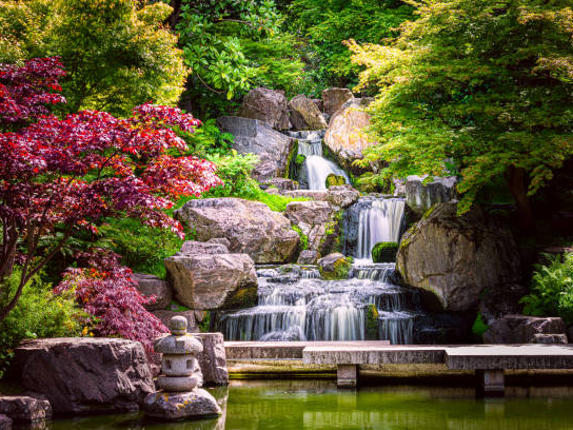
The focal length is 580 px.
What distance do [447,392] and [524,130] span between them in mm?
5422

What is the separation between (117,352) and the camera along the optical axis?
7.01 m

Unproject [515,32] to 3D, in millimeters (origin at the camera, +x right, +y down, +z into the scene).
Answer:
(4390, -3502, 11023)

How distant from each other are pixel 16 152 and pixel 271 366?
5.17 meters

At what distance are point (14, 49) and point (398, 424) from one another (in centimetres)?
903

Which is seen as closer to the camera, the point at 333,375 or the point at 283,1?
the point at 333,375

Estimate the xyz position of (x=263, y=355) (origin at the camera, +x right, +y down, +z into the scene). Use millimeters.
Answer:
(-361, 2246, 9231)

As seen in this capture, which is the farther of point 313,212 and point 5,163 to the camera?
point 313,212

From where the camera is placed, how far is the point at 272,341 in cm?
1031

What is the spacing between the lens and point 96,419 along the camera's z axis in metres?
6.70

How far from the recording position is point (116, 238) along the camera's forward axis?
1298 cm

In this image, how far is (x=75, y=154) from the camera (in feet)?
21.6

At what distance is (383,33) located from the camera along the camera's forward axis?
23.3 meters

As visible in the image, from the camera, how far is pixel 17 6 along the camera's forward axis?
11.4m

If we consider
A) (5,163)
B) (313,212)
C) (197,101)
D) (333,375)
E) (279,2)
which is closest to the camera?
(5,163)

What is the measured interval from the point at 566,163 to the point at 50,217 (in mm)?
11902

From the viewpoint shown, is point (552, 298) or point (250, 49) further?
point (250, 49)

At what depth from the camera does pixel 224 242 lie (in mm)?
13978

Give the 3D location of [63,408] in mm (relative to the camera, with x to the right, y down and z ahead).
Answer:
(-2622, 2275, 6830)

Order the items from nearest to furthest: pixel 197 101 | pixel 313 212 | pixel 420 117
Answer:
pixel 420 117 < pixel 313 212 < pixel 197 101

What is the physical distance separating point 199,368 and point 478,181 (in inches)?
248

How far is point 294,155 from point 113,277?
13.1 metres

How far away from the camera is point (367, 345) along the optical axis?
9541 millimetres
